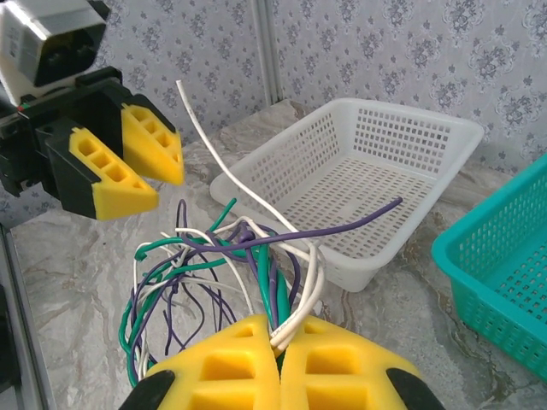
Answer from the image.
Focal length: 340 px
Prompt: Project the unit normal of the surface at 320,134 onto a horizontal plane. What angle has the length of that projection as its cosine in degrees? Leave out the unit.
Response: 13

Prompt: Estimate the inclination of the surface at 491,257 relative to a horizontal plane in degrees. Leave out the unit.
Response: 77

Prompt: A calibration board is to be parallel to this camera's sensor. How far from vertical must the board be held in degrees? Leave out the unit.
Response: 39

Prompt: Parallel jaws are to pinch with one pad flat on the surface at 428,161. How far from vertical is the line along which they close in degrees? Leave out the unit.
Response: 74

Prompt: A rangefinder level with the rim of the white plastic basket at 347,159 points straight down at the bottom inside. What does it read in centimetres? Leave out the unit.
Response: 10

